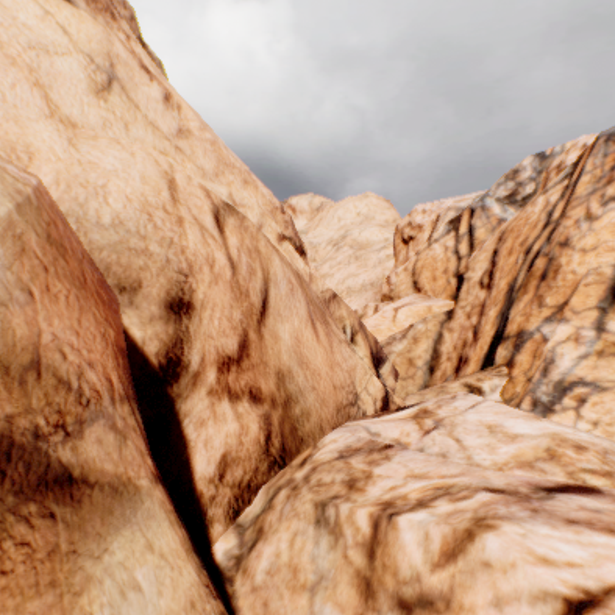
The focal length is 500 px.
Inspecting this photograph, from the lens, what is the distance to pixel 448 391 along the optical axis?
15388mm

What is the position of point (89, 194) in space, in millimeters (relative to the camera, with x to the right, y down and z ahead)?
(-2541, -1266, 6196)

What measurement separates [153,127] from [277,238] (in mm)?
2843

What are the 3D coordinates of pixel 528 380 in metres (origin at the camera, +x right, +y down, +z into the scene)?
(6.19, 2.09, 13.64)

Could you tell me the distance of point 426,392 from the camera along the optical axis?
15.9 meters

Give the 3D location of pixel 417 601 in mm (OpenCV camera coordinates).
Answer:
(769, 2054, 3194)

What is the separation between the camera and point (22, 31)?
294 inches

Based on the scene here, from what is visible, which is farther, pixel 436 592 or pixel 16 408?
pixel 16 408

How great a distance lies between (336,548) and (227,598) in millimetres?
1550

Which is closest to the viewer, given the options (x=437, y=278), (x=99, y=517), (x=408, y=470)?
(x=99, y=517)

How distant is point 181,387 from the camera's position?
579cm

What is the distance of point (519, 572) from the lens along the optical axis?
271cm

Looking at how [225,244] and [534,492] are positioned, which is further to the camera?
[225,244]

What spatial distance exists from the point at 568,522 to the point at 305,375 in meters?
5.01

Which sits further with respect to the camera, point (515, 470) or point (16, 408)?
point (515, 470)

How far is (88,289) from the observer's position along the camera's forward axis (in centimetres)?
419

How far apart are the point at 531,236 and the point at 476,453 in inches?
607

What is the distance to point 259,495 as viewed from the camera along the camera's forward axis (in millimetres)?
6155

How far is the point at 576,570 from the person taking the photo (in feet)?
8.73

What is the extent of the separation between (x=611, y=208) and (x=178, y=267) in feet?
43.4

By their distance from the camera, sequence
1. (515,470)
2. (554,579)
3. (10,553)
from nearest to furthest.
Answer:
(554,579) → (10,553) → (515,470)

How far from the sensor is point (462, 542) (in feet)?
10.2

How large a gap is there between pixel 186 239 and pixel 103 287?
8.03ft
